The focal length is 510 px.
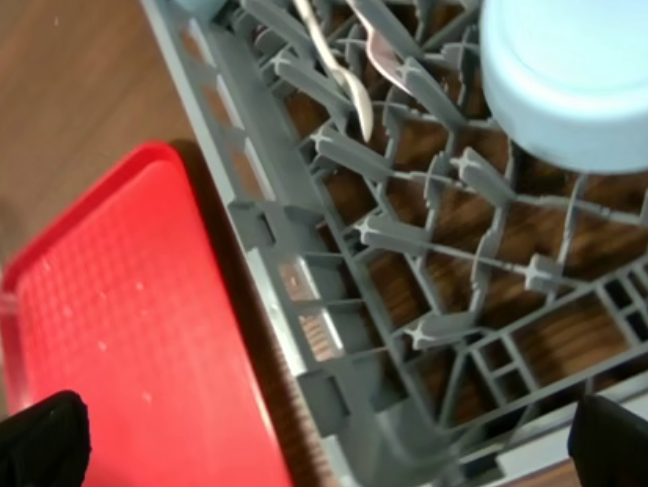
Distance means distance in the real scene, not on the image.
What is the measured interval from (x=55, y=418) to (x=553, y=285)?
0.776 feet

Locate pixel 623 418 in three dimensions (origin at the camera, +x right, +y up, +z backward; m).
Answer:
(0.048, -0.028, -0.081)

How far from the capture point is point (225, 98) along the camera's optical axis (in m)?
0.320

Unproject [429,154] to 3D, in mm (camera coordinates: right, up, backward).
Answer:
(65, 55, -311)

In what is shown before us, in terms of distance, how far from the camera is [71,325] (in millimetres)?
486

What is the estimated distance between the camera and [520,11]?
7.84 inches

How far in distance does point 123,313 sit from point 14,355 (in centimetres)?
16.7

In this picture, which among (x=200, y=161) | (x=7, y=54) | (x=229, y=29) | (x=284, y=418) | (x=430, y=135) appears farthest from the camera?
(x=7, y=54)

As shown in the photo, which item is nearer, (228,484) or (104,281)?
(228,484)

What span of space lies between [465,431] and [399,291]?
0.087 meters

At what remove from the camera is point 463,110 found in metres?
0.290

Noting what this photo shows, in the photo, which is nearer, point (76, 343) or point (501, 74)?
point (501, 74)

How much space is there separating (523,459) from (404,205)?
169mm

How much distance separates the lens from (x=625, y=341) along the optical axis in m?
0.246

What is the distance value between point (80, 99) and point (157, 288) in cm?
23.6

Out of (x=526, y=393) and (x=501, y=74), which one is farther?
(x=526, y=393)

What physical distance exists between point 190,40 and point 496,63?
22.9 cm

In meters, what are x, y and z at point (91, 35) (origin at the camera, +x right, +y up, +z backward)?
(-0.241, 0.216, -0.522)

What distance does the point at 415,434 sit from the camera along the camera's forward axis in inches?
10.40

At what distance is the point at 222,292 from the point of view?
38.6 cm

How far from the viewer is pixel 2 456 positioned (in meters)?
0.072

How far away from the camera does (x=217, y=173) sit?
0.271 m

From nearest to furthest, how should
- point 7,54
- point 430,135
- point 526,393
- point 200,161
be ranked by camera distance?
1. point 526,393
2. point 430,135
3. point 200,161
4. point 7,54
